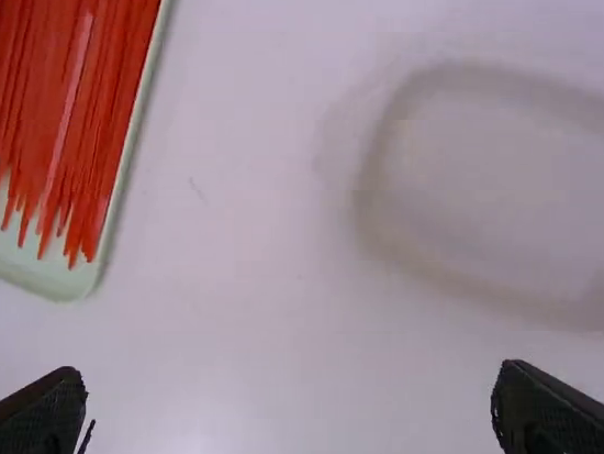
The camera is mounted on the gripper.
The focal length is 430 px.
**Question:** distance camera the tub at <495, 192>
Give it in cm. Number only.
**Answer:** 28.1

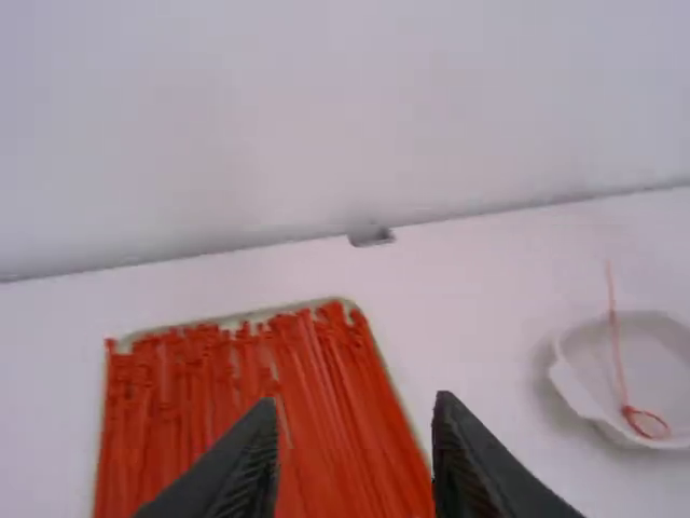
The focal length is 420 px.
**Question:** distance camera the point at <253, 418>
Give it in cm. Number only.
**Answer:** 7.9

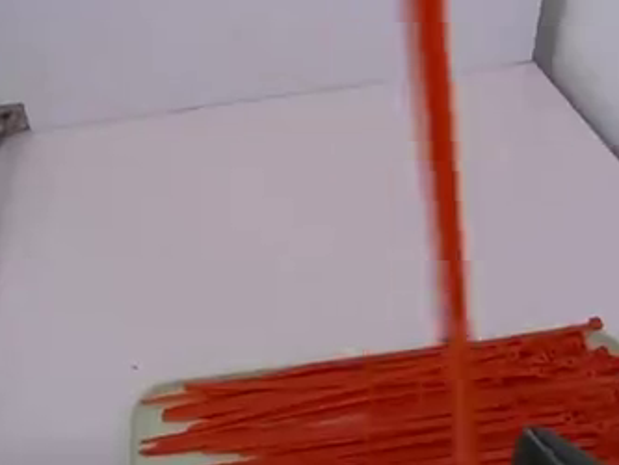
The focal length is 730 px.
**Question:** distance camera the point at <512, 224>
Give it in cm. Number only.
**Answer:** 69.5

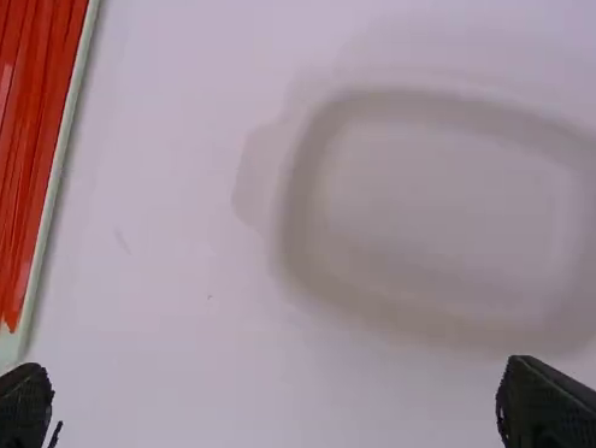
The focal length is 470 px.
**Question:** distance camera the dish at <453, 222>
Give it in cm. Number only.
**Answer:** 29.2

